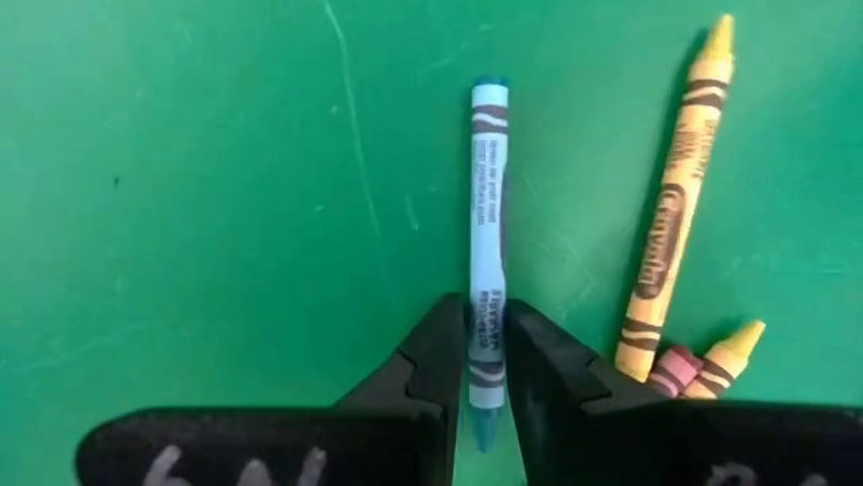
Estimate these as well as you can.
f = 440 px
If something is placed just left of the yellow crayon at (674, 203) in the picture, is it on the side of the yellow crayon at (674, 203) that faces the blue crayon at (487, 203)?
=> Yes
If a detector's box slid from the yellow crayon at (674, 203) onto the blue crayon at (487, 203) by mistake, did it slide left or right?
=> Left
